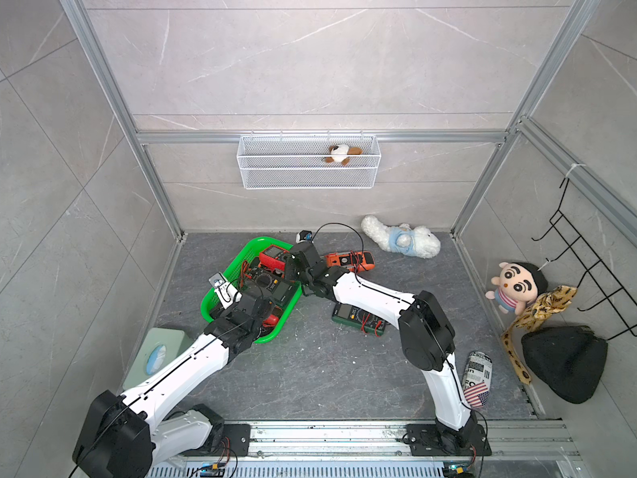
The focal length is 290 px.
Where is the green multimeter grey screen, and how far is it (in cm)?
(274, 287), 95.7 cm
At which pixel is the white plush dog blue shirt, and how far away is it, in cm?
(390, 238), 109.7 cm
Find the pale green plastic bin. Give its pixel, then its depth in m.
(160, 346), 0.839 m
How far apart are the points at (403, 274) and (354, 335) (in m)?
0.318
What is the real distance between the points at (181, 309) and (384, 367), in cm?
68.9
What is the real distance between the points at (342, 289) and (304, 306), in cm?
37.5
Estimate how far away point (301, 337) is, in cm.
93.4
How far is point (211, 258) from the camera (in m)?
1.142
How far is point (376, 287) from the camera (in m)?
0.622
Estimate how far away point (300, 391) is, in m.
0.830
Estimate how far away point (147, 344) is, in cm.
82.4
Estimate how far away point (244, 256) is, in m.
1.040
